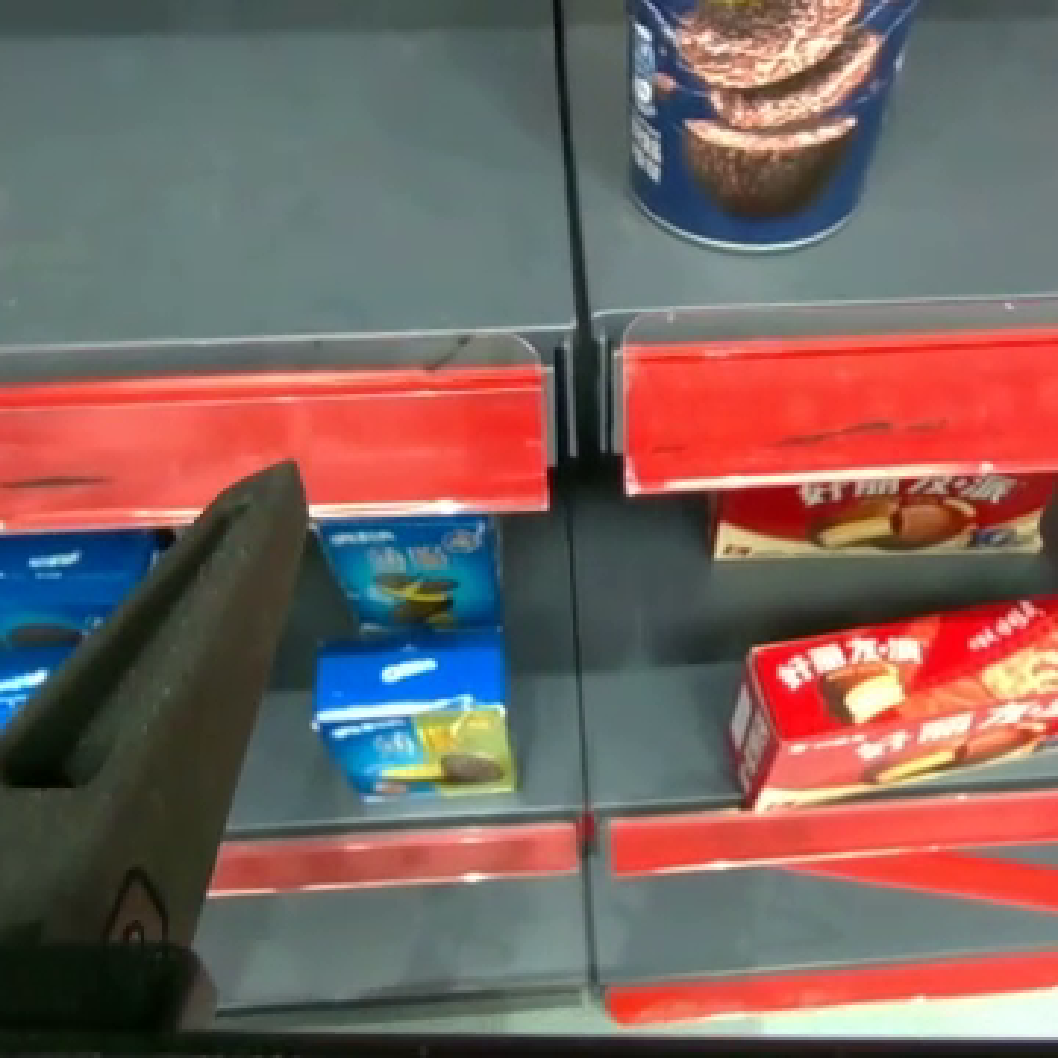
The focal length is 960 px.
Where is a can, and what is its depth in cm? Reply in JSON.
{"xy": [765, 74], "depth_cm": 21.1}
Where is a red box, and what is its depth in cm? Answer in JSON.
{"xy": [921, 700], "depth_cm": 48.2}
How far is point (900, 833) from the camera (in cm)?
56.2
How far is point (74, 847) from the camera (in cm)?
7.1
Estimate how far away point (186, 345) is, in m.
0.243
